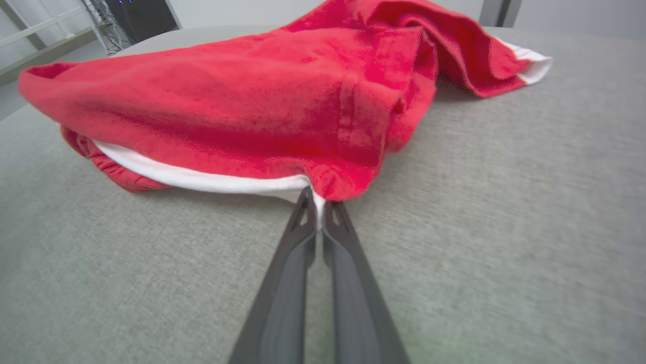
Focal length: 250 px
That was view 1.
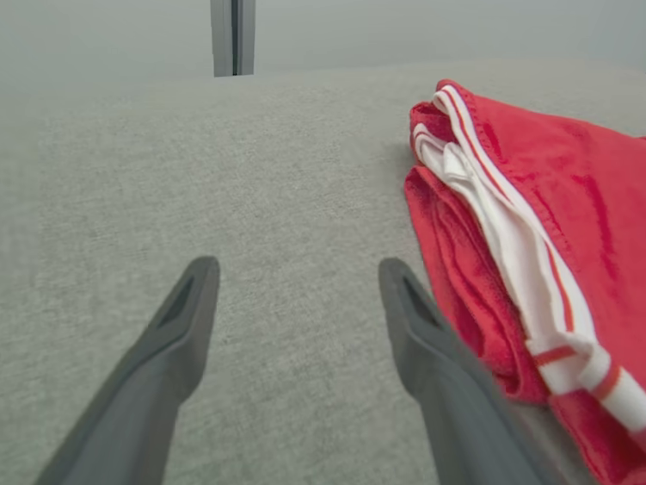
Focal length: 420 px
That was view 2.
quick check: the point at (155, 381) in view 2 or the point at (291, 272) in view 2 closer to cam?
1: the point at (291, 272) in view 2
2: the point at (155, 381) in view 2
2
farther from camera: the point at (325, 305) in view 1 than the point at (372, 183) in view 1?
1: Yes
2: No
2
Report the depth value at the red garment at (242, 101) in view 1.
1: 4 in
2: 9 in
1
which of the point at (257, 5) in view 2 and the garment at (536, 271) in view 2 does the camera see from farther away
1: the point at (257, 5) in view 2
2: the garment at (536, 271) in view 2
1
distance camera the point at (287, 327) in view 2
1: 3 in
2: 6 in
2
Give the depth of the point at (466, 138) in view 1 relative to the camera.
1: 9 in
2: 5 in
2
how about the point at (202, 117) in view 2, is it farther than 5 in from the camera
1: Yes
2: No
1
